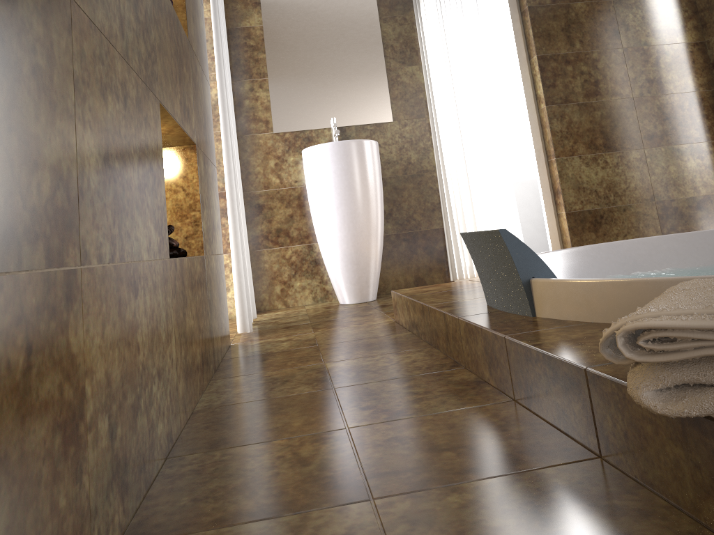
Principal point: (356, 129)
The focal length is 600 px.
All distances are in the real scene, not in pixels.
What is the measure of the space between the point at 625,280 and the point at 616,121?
3.17 metres

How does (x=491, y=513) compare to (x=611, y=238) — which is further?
(x=611, y=238)

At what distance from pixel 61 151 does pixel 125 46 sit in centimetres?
43

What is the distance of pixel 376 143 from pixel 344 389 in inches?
84.9

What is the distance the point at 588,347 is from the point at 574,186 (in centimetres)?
312

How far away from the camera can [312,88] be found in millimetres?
3871

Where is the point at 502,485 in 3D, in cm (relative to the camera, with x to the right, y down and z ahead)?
(20, 48, 81)

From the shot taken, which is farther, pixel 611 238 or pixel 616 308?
pixel 611 238

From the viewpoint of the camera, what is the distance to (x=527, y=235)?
650cm

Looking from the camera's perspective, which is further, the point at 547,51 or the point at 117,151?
the point at 547,51

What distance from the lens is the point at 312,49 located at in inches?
154

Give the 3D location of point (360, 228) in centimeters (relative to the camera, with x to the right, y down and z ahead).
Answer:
(2, 55, 333)

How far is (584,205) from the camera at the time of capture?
3940 mm

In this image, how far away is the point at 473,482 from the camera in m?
0.83

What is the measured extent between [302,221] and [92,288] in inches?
116

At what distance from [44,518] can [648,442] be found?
0.68 metres

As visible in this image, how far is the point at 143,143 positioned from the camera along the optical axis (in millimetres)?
1165

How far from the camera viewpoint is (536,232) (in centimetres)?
652

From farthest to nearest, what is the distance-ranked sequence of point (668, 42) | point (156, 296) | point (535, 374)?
point (668, 42) → point (156, 296) → point (535, 374)

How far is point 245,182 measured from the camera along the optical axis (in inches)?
146

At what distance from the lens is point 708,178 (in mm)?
4080

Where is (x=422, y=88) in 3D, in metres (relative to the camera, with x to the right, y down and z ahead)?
(0.43, -0.27, 3.97)

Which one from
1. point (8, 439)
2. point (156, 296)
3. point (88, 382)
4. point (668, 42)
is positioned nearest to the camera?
point (8, 439)
